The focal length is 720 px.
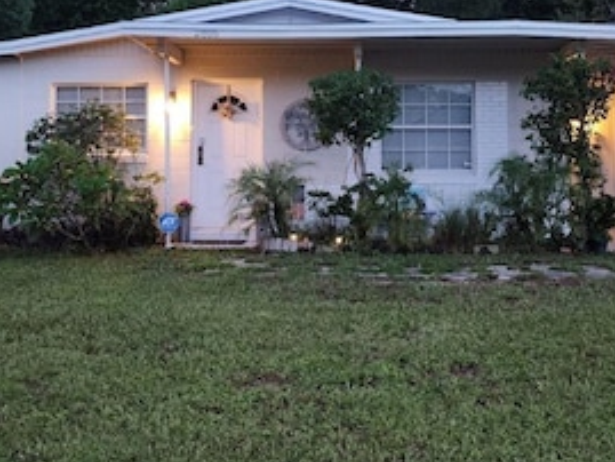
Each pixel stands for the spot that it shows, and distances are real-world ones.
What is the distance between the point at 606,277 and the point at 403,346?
11.2 ft

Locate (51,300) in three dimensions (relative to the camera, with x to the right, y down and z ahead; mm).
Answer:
(-2117, 541, 6171)

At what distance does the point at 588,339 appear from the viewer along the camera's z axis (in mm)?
4854

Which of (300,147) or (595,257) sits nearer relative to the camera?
(595,257)

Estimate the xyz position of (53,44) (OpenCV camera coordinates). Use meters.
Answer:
(-3.44, -2.55, 9.58)

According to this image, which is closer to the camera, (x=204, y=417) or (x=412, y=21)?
(x=204, y=417)

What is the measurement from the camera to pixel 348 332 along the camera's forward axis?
16.7ft

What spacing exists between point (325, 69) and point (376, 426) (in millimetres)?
7245

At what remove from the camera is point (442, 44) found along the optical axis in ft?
31.3

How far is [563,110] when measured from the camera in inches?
335

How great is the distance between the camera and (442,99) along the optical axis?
32.7 ft

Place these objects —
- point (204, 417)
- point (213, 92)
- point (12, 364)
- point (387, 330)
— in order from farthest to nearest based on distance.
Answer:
point (213, 92)
point (387, 330)
point (12, 364)
point (204, 417)

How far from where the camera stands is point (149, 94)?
32.8ft

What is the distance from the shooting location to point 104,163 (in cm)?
929

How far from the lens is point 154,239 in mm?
9783

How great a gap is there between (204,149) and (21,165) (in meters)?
2.53

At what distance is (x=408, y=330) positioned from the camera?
16.9 ft

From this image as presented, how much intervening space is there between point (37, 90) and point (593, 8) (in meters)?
18.5

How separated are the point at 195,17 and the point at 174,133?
188cm

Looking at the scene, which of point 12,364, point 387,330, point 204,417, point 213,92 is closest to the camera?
point 204,417

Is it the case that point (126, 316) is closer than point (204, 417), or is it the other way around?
point (204, 417)

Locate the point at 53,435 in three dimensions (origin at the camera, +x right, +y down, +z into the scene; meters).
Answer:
(-1.10, 0.87, 3.34)

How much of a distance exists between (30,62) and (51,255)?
2996mm
